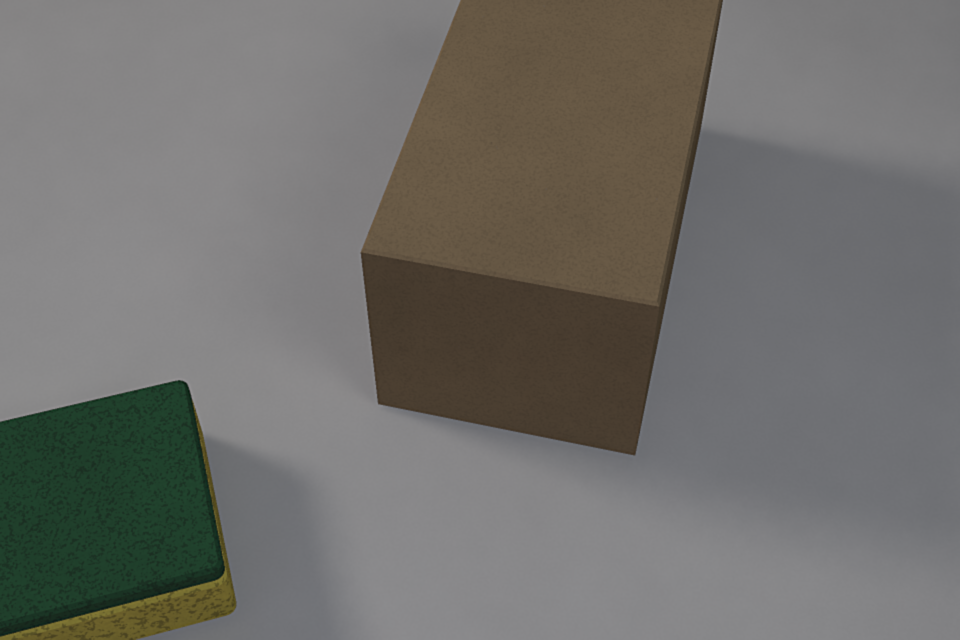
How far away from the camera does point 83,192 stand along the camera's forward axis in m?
0.434

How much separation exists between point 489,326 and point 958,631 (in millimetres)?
142

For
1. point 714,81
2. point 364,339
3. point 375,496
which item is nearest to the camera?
point 375,496

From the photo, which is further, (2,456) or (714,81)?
(714,81)

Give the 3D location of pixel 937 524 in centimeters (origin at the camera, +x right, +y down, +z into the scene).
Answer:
(12.3, 5.5, 35.6)

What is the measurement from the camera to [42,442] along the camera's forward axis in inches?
13.49

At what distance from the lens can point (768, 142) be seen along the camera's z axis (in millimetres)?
447

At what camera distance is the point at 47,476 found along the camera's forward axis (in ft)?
1.104

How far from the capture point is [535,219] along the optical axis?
0.334 metres

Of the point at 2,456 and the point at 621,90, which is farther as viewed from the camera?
the point at 621,90

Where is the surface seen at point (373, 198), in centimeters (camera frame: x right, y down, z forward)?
(-3.5, -4.0, 43.2)

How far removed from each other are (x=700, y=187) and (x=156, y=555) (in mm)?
214

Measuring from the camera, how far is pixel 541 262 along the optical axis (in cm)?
32.5

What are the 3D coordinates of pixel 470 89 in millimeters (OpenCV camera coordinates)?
(-3, -63, 364)

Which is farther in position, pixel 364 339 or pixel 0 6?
pixel 0 6

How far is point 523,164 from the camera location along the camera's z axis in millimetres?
346

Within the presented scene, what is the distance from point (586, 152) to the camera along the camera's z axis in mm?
349

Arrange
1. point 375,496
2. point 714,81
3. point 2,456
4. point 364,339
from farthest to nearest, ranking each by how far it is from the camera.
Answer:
point 714,81, point 364,339, point 375,496, point 2,456

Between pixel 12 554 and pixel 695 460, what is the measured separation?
18.1 cm

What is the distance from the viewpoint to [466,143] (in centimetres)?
35.1

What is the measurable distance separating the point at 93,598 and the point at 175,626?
0.027 meters

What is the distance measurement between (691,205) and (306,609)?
0.182 metres

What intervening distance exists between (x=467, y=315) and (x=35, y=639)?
132 millimetres
